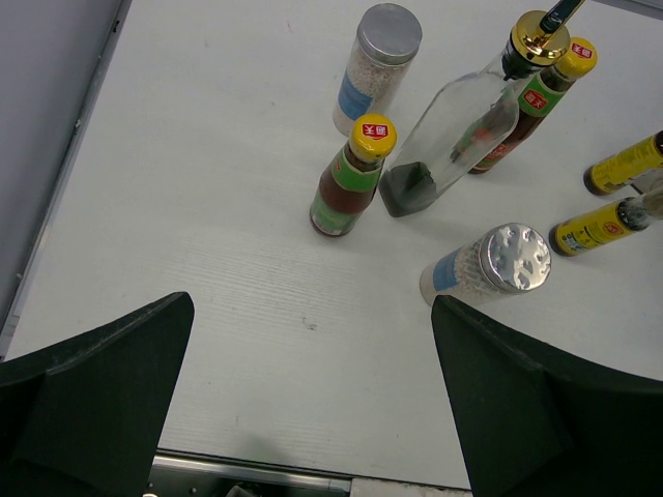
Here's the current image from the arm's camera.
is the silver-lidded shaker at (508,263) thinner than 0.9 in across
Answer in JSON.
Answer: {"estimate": false}
